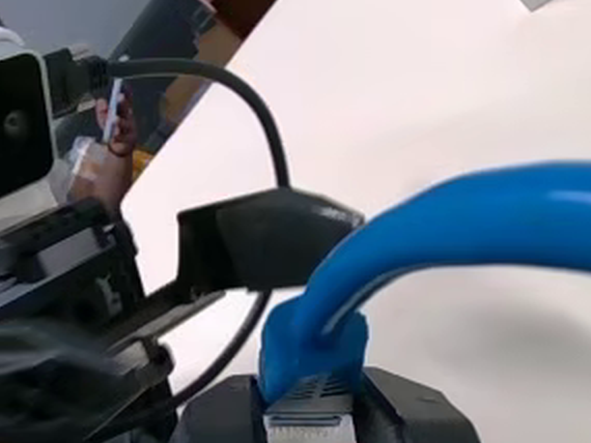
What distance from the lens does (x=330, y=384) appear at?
8.9 cm

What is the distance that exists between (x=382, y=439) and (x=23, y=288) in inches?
5.83

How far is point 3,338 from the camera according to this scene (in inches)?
7.72

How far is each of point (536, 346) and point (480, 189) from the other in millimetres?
215

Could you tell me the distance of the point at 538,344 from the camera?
0.861 ft

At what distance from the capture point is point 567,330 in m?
0.26

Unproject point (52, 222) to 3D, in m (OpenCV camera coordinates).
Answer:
(-0.065, 0.000, 0.219)

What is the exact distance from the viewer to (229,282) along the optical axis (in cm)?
23.9

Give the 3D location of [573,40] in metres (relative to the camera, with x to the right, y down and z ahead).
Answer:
(0.112, -0.072, 0.353)

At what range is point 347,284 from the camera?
0.232 ft

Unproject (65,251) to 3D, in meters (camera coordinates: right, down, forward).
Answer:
(-0.061, 0.008, 0.215)

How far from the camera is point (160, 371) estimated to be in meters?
0.21

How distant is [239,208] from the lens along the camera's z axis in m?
0.23

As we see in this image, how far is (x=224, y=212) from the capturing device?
23.1 cm

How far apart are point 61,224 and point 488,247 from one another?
175mm
